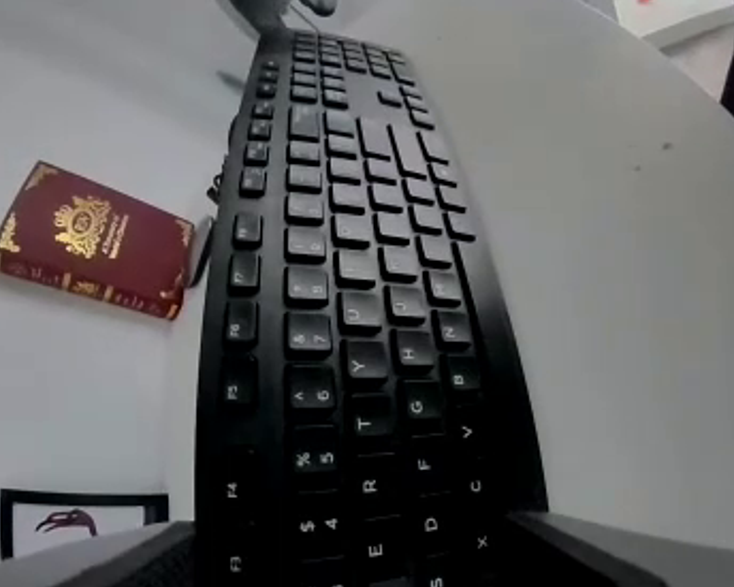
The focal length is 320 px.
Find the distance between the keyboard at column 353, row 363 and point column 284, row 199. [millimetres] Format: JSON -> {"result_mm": 75}
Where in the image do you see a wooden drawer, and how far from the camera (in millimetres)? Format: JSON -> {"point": null, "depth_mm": null}
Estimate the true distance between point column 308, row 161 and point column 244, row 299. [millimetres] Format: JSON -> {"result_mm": 73}
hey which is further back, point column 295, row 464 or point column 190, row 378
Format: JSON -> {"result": "point column 190, row 378"}
